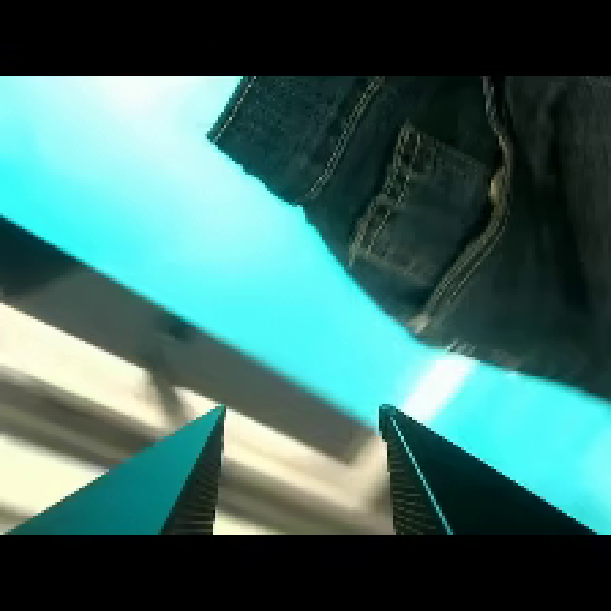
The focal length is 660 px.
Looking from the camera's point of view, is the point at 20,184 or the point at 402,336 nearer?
the point at 20,184

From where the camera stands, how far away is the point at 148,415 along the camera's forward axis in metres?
0.248

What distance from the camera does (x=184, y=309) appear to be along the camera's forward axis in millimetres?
238

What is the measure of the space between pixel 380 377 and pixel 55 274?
5.73 inches

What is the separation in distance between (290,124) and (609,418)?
10.47 inches

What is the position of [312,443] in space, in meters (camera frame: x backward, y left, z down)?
(-0.288, -0.012, 0.056)

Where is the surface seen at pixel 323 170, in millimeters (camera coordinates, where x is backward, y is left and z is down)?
(-235, -13, -52)

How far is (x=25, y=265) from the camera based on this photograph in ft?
0.685

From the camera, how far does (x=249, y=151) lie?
0.224 meters

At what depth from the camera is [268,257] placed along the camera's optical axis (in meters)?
0.244

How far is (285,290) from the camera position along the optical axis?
0.252m

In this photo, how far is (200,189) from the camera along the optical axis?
223mm

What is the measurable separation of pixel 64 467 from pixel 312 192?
0.136 meters

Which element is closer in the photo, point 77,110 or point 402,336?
point 77,110

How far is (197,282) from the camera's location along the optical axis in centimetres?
23.6

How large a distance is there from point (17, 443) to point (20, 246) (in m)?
0.072

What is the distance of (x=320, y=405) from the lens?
28.1 cm

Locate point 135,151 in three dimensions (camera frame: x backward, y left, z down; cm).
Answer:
(-20.9, 4.8, -5.3)

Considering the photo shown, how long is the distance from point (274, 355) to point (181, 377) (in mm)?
38

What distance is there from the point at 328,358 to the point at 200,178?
0.313ft

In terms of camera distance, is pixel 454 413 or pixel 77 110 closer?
pixel 77 110
